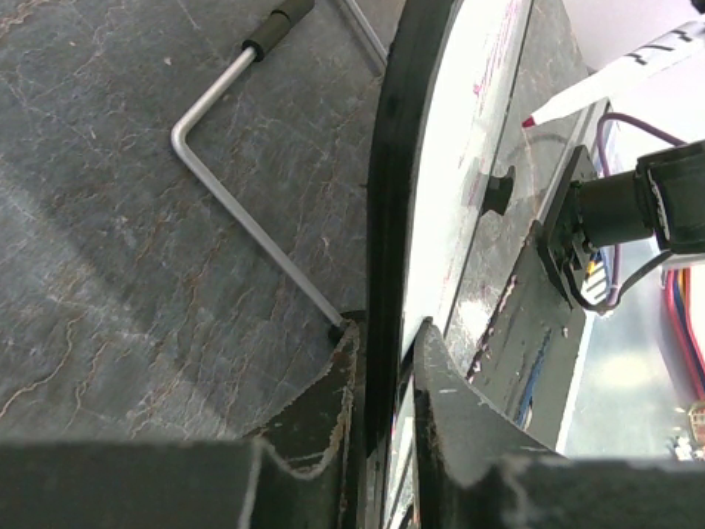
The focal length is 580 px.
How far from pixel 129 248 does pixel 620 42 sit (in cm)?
68.6

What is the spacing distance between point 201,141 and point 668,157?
38.0 cm

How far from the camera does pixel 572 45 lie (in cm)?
66.3

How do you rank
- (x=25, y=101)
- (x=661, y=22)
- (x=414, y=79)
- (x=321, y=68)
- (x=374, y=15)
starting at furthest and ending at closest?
(x=661, y=22) → (x=374, y=15) → (x=321, y=68) → (x=25, y=101) → (x=414, y=79)

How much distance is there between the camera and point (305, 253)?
0.250 metres

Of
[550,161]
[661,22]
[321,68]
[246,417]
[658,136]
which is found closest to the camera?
[246,417]

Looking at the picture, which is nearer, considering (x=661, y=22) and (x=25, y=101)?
(x=25, y=101)

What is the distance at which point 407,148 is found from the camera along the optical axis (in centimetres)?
7.0

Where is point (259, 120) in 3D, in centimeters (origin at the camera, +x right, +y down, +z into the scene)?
(-3.8, -6.0, 24.3)

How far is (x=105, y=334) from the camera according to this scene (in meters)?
0.179

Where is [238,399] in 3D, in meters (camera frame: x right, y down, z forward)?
(-0.040, 0.048, 0.211)

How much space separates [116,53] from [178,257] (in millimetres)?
71

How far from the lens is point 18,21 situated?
0.577 ft

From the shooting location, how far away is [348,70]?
11.75 inches

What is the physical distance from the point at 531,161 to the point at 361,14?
230mm

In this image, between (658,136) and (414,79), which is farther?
(658,136)

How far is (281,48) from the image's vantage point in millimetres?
261

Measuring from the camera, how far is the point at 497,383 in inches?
14.34

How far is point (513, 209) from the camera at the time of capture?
0.435 metres

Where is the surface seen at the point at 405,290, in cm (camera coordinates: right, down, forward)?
(0.8, 0.4, 8.8)

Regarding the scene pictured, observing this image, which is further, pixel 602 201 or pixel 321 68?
pixel 602 201

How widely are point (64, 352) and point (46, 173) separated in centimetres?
5.2

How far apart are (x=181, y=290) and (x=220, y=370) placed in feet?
0.103
